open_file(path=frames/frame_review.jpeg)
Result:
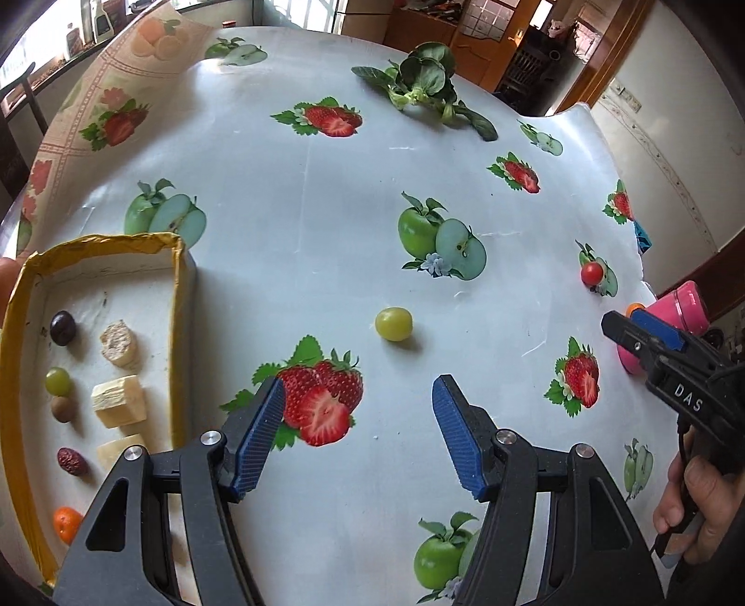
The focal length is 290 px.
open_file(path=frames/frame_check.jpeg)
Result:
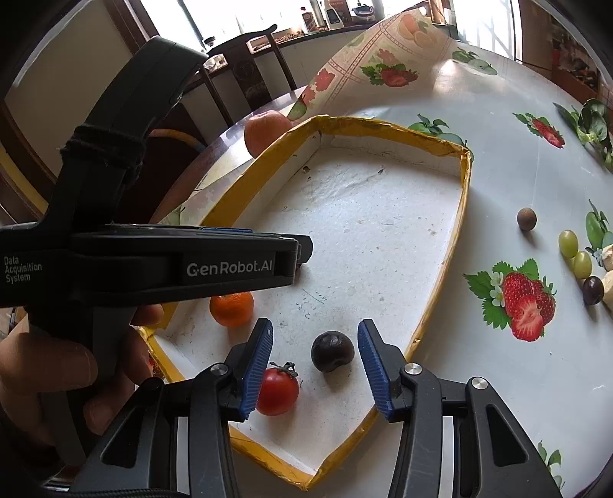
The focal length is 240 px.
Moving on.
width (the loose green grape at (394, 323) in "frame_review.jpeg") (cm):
3
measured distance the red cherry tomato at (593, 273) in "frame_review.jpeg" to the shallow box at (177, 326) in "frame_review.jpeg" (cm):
40
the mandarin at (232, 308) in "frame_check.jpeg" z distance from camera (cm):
16
